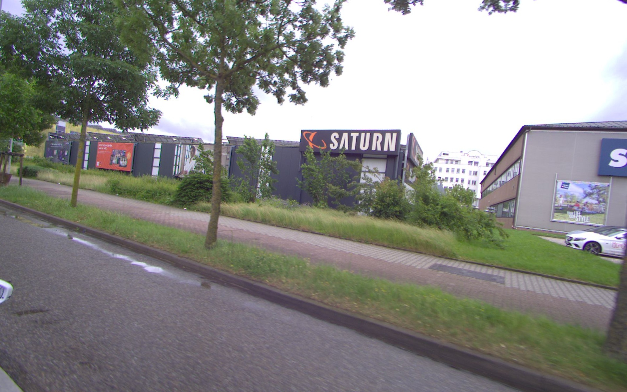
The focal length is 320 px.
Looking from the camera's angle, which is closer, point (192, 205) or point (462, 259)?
point (462, 259)

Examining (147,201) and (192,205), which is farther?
(147,201)

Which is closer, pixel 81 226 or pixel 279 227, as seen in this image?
pixel 81 226

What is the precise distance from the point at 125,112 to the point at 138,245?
7347 mm

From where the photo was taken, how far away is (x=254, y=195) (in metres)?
23.0

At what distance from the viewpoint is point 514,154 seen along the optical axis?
3808 cm

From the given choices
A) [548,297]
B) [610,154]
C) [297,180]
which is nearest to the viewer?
[548,297]

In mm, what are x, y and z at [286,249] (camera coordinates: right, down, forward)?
(-757, 1147, 8601)

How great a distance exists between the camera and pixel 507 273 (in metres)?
8.69

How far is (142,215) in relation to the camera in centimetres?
1217

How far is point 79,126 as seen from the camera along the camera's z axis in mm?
11661

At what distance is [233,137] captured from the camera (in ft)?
108

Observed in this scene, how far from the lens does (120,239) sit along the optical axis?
755cm

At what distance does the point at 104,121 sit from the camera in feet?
39.9

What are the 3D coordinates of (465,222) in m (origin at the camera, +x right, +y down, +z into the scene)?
(7.13, 0.81, 15.28)

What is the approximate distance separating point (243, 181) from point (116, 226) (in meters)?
16.0

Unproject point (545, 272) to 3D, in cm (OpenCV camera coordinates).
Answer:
(635, 180, 886)

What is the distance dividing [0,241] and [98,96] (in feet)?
26.3

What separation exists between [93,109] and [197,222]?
5604mm

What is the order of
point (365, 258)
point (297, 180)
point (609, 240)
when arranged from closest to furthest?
point (365, 258) < point (609, 240) < point (297, 180)

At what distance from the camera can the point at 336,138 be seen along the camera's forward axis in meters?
24.1

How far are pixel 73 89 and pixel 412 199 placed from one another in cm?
1331

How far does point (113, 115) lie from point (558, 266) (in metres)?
15.5
